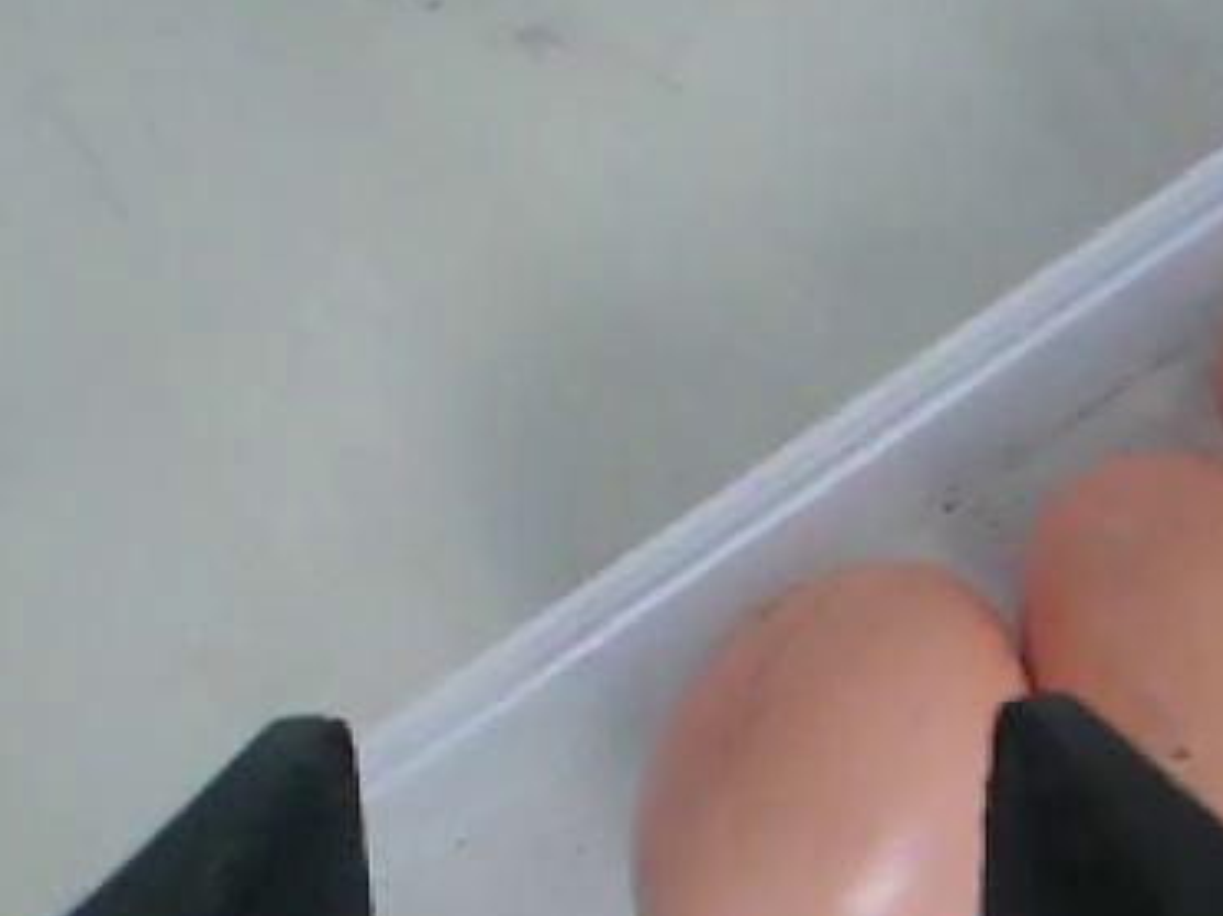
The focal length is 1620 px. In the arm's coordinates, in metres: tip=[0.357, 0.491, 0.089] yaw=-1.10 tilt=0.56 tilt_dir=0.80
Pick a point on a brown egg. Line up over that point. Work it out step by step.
Brown egg: pixel (819, 802)
Going straight down, the gripper lands at: (763, 769)
Gap right in the image: about 0.006 m
Gap up in the image: about -0.003 m
Image right, in the arm's axes = (cos(yaw), sin(yaw)) = (cos(-1.10), sin(-1.10)) = (0.454, -0.891)
Image up, in the arm's axes = (-sin(yaw), cos(yaw)) = (0.891, 0.454)
Move = gap right * image right + gap up * image up = 0.006 * (0.454, -0.891) + (-0.003) * (0.891, 0.454) = (0.000, -0.007) m
New position = tip + move = (0.357, 0.491) + (0.000, -0.007) = (0.357, 0.484) m
Length of the move = sqrt(0.000^2 + (-0.007)^2) = 0.007 m
Lined up to begin with (within 0.02 m)? 0.007 < 0.02, so yes
